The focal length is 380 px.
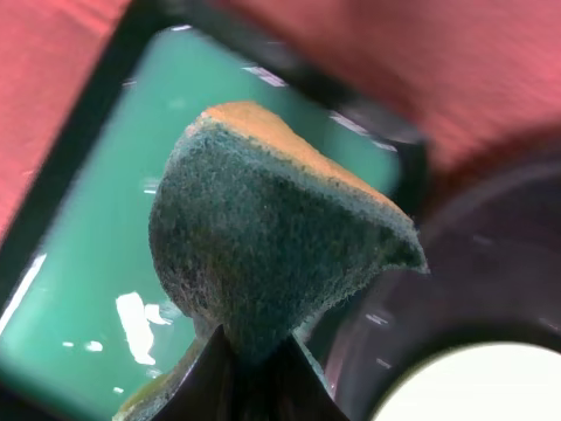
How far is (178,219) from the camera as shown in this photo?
81mm

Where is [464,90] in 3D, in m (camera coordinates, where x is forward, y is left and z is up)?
(0.252, -0.118, 0.077)

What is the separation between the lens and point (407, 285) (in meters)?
0.250

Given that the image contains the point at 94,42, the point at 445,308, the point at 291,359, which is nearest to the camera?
the point at 291,359

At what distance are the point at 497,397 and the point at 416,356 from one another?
0.212 feet

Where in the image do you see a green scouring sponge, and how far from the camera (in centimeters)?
[272, 234], 7.5 centimeters

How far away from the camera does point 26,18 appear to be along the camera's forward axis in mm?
216

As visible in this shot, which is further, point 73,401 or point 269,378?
point 73,401

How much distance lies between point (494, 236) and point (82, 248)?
26.4 centimetres

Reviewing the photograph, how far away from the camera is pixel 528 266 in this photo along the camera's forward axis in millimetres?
262

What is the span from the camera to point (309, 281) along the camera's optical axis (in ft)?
0.257

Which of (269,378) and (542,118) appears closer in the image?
(269,378)

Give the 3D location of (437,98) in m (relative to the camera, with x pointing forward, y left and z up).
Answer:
(0.250, -0.100, 0.071)

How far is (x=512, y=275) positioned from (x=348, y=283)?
0.744 ft

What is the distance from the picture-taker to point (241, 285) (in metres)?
0.077

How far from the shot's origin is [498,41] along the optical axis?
253 millimetres

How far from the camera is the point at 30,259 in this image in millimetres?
222

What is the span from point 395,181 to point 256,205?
188 mm
